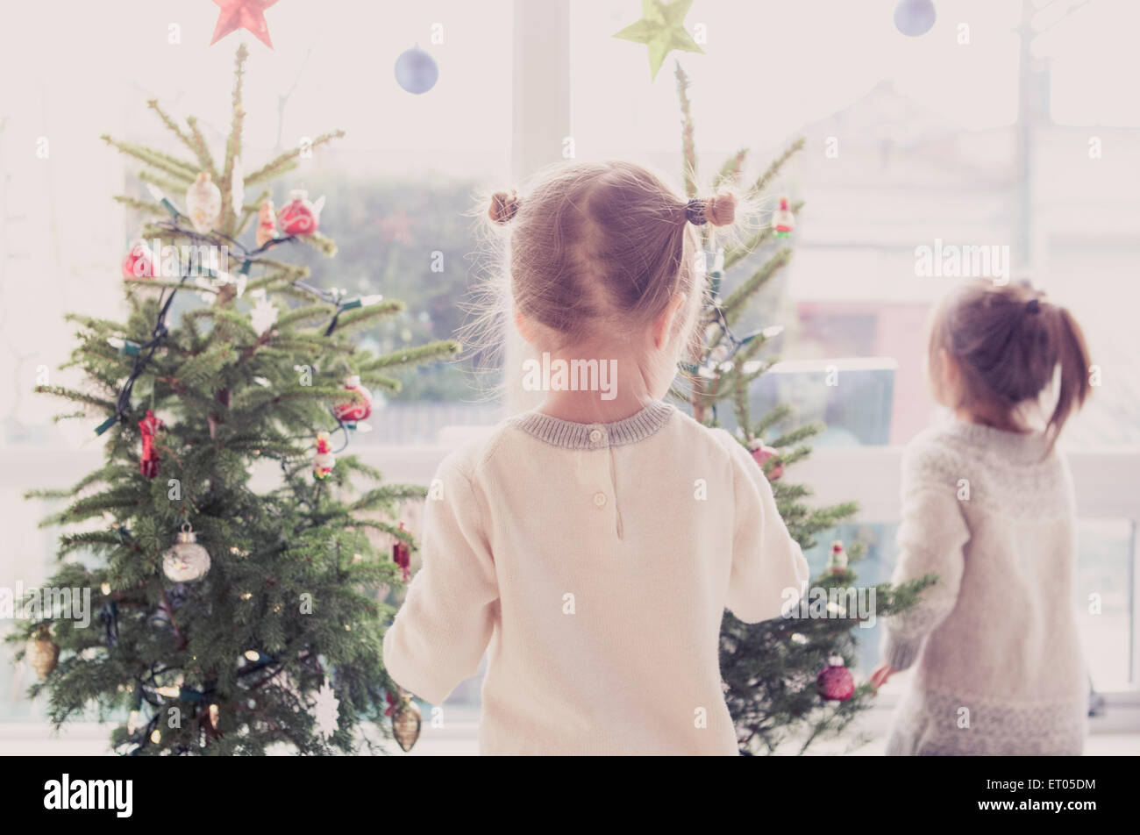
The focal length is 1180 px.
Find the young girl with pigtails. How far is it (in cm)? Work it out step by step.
Pixel: (599, 500)
Endpoints: (576, 751), (622, 162)
Size in pixels = √((622 - 576)² + (751 - 162)²) = 591 px
Actual size ≈ 47.6 cm
Depth = focal length · actual size / size in pixels = 1180 · 47.6 / 591 = 95.0 cm
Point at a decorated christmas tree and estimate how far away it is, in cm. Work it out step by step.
Pixel: (229, 479)
Endpoints: (224, 753), (240, 52)
Size in pixels = √((240 - 224)² + (753 - 52)²) = 701 px
Actual size ≈ 67.5 cm
Depth = focal length · actual size / size in pixels = 1180 · 67.5 / 701 = 113.6 cm
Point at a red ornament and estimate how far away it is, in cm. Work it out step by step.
Pixel: (148, 445)
Endpoints: (148, 477), (149, 410)
Size in pixels = √((149 - 148)² + (477 - 410)²) = 67 px
Actual size ≈ 6.2 cm
Depth = focal length · actual size / size in pixels = 1180 · 6.2 / 67 = 109.2 cm
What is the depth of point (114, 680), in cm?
109.2
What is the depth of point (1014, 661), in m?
1.250
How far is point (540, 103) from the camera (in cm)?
143.7
